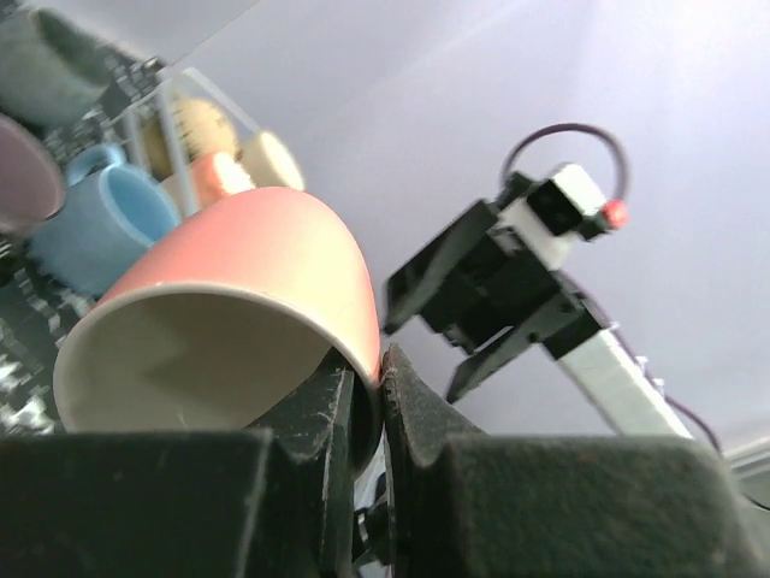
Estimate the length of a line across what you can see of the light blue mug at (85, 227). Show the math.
Actual size ~ 12.6 cm
Edges: (41, 269), (145, 174)
Size in pixels = sqrt((145 - 41)**2 + (269 - 174)**2) = 141 px
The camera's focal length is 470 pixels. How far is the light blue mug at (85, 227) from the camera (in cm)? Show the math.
Distance from the camera = focal length * actual size / size in pixels = 470 * 12.6 / 141 = 42.0 cm
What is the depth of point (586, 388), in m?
0.46
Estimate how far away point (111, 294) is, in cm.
10.8
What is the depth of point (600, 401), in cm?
46.8
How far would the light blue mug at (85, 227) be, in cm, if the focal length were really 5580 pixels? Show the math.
Distance from the camera = focal length * actual size / size in pixels = 5580 * 12.6 / 141 = 498.6 cm
